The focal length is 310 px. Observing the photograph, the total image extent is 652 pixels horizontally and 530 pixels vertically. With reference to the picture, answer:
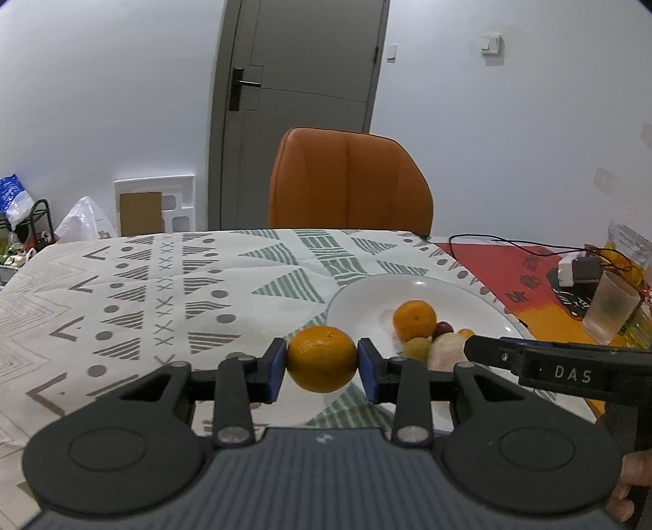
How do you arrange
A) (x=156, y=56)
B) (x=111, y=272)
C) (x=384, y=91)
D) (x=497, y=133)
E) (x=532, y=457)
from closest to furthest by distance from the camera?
1. (x=532, y=457)
2. (x=111, y=272)
3. (x=497, y=133)
4. (x=156, y=56)
5. (x=384, y=91)

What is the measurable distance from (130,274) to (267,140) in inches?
54.54

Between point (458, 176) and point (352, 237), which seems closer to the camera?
point (352, 237)

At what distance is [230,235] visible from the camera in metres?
0.461

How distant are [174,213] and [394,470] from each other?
1710mm

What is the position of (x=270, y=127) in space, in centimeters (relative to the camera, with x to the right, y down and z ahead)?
(-29.3, -73.3, 150.4)

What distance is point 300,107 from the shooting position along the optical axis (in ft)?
4.910

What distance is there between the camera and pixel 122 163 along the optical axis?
1.298 m

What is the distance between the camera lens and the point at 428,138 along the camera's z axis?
1.231m

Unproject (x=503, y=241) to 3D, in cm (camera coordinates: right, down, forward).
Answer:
(44.1, -6.1, 67.0)

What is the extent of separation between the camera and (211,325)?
0.276 metres

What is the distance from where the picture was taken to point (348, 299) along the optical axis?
297 millimetres

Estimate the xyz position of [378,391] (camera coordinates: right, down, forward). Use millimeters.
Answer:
(18, 44, 98)

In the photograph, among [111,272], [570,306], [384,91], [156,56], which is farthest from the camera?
[384,91]

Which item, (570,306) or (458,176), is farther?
(458,176)

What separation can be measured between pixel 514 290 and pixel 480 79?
897mm

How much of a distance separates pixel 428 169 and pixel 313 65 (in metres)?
0.845

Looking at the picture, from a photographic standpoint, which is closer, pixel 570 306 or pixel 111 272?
pixel 111 272

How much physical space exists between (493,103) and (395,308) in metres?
0.980

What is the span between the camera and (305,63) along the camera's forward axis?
1.382 meters

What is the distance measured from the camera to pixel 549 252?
0.673 m

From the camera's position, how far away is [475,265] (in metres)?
0.516

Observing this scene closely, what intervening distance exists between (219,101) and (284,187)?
1.063 m
